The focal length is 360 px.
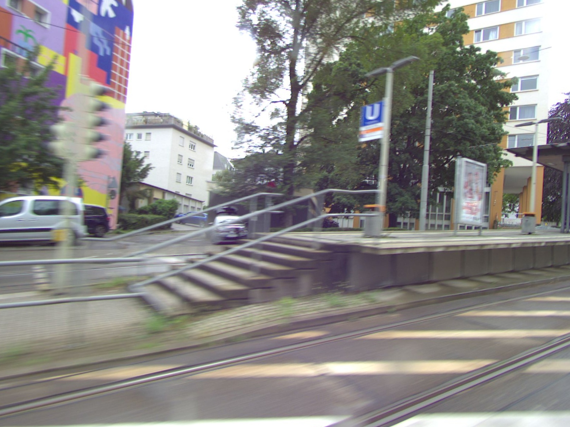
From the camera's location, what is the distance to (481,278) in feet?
25.3

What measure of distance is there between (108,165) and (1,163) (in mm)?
9370

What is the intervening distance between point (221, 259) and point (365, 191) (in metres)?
22.5

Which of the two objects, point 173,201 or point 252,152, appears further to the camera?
point 173,201

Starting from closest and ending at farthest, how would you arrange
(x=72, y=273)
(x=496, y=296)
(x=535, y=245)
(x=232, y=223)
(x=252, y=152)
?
(x=496, y=296) < (x=72, y=273) < (x=535, y=245) < (x=252, y=152) < (x=232, y=223)

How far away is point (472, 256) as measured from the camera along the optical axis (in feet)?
29.1

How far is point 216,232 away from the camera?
55.6 feet

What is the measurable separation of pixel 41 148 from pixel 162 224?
45.8 ft

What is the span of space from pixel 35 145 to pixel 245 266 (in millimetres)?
13151

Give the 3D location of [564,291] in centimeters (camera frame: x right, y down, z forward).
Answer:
(534, 144, 724)

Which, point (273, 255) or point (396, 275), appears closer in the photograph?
point (273, 255)

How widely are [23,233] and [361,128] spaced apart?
11609mm

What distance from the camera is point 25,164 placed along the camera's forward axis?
13.7 m

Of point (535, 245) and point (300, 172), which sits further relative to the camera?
point (300, 172)

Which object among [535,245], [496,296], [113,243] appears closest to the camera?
[496,296]

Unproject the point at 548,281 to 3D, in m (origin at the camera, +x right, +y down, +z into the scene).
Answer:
(5.66, 1.42, 8.15)

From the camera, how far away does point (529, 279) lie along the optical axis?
823 cm

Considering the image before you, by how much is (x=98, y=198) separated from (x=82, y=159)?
2.45 meters

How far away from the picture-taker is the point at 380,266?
696 cm

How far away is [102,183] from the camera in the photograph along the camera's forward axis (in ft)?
70.7

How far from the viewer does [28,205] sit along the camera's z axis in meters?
12.0

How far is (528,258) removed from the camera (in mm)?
10524

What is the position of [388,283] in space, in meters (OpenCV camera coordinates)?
(1.88, 1.23, 6.73)
